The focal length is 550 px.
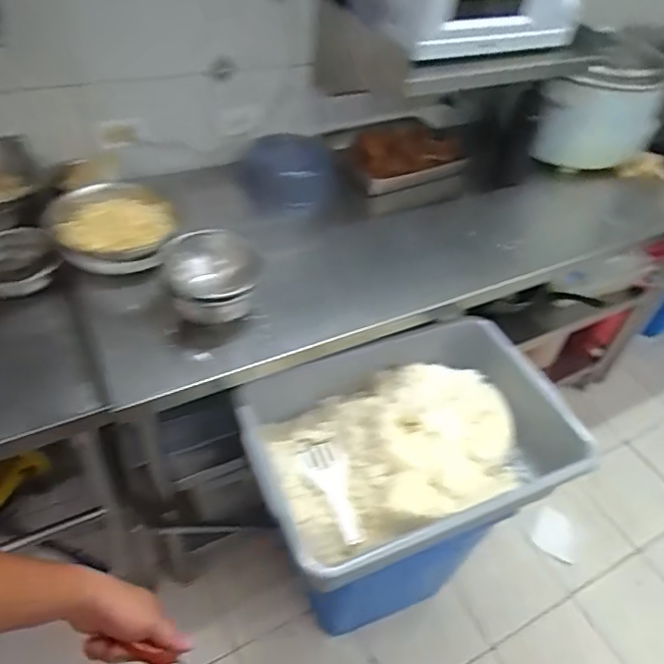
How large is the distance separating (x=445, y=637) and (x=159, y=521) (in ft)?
2.660

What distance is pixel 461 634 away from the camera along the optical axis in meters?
1.452

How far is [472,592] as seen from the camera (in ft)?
5.012

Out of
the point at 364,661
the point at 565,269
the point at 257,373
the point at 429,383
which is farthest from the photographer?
the point at 364,661

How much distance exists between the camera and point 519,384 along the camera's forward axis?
119.7 centimetres

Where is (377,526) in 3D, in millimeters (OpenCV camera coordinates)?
(82, 351, 988)

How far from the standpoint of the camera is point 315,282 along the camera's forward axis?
122.1 centimetres

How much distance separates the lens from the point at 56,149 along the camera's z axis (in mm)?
1325

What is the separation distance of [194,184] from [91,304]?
0.412 metres

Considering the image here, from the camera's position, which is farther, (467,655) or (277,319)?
(467,655)

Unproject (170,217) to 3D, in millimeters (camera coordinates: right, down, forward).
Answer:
(-355, -251, 1204)

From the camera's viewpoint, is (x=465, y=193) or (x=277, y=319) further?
(x=465, y=193)

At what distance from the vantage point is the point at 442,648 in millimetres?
1424

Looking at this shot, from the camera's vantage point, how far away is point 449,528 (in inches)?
34.72

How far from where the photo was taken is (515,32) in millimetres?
1224

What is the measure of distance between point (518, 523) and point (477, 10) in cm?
134.7

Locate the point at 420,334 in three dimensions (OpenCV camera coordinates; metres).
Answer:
(0.195, 0.005, 1.205)

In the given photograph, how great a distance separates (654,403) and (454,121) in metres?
1.318

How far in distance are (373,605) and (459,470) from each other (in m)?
0.617

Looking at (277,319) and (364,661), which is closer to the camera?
(277,319)

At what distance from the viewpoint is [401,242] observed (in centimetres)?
133.7

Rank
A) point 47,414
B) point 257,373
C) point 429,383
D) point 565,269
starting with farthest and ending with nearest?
point 565,269 > point 429,383 > point 257,373 > point 47,414

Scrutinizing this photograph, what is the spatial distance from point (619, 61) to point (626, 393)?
4.142ft
